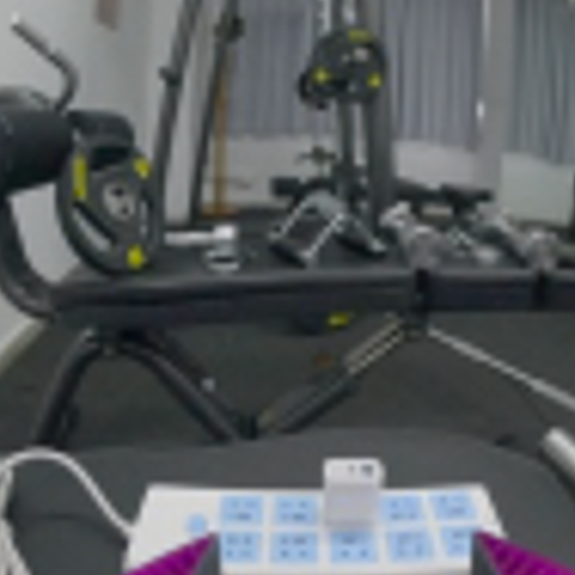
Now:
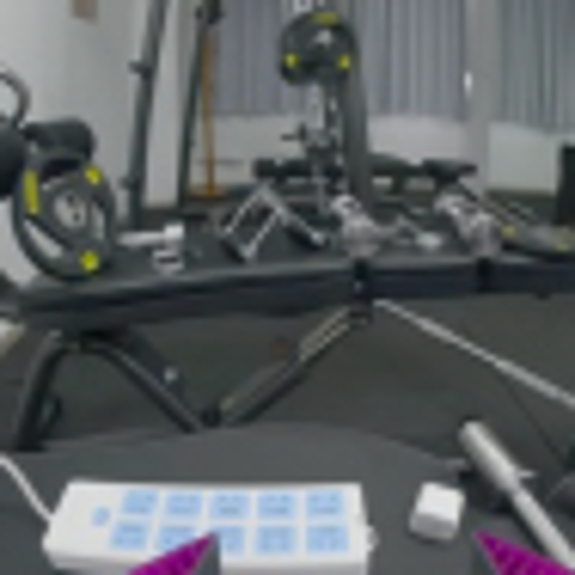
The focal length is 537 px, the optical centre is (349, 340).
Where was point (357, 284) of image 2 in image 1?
[418, 295]
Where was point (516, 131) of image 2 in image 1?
[527, 162]
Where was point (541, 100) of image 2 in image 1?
[551, 132]
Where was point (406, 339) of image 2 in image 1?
[438, 358]
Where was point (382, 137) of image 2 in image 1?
[401, 161]
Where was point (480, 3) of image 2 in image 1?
[495, 32]
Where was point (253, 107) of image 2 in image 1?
[266, 127]
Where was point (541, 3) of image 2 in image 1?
[554, 34]
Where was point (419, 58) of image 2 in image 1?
[433, 85]
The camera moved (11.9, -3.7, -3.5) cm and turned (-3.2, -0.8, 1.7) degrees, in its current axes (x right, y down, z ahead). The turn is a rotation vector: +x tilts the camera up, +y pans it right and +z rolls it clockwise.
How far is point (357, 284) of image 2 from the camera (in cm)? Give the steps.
In image 1: (418, 295)
Lens distortion: small
With the camera's turn undone = (418, 295) rotated by (3.2, 0.8, -1.7) degrees = (424, 262)
Disparity in x = 424 − 357 = 67 px
Pixels from centre = 424 − 349 = 75 px
Depth = (focal length × move right − pixels from centre × move ahead) / disparity = (537 × 11.9 − 75 × (-3.5)) / 67 = (6390.3 − (-262.5)) / 67 = 6652.8 / 67 = 99.3 cm
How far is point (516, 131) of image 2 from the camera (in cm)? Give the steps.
In image 1: (527, 162)
Lens distortion: too large to triangulate
Estimated depth ≈ 447.9 cm
